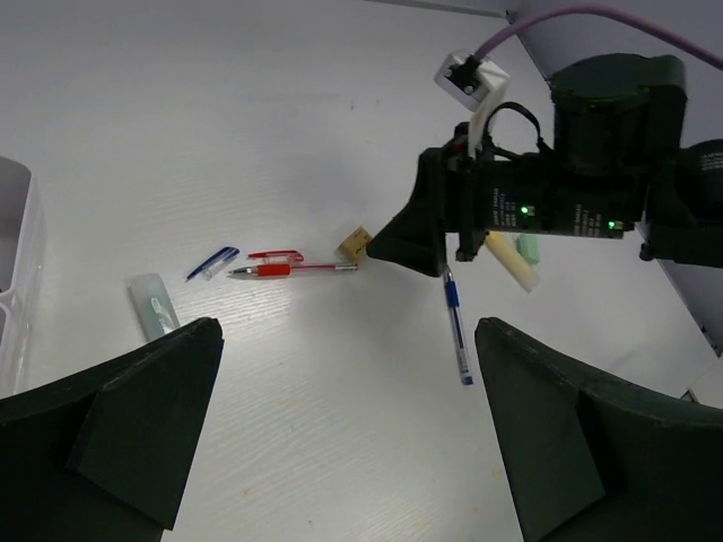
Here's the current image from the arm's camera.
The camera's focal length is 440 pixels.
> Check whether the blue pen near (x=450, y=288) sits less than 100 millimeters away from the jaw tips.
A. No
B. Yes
A. No
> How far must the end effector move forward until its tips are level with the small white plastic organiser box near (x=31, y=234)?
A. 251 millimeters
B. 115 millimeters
B. 115 millimeters
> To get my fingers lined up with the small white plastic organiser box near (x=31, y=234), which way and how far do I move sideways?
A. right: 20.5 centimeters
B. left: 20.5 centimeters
B. left: 20.5 centimeters
